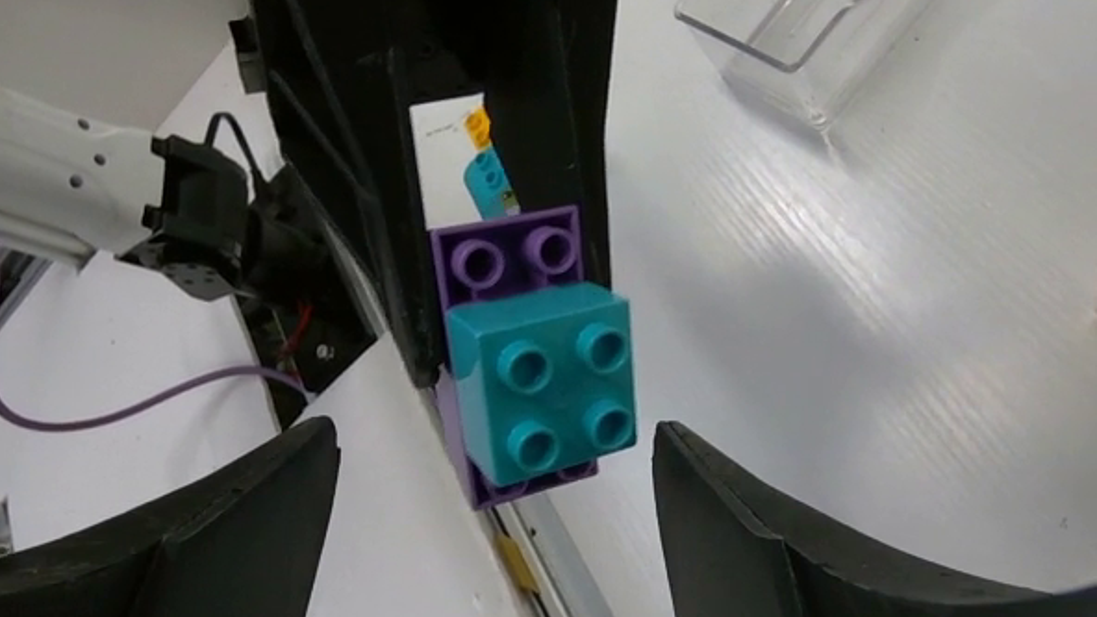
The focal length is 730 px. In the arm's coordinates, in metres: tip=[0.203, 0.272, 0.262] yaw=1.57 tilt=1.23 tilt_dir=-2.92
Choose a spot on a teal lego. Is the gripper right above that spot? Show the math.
Teal lego: pixel (538, 356)
Where the gripper would land: (491, 434)
Error right in the picture ≈ 0.020 m
Error up in the picture ≈ 0.011 m
Picture right, in the arm's axes = (cos(yaw), sin(yaw)) = (cos(1.57), sin(1.57)) = (0.001, 1.000)
Picture up, in the arm's axes = (-sin(yaw), cos(yaw)) = (-1.000, 0.001)
Move = error right × picture right + error up × picture up = 0.020 × (0.001, 1.000) + 0.011 × (-1.000, 0.001) = (-0.011, 0.020) m
Target = tip + move = (0.203, 0.272) + (-0.011, 0.020) = (0.192, 0.292) m
Distance to move = √((-0.011)² + 0.020²) = 0.023 m
Lined up (within 0.02 m)? 0.023 ≥ 0.02, so no
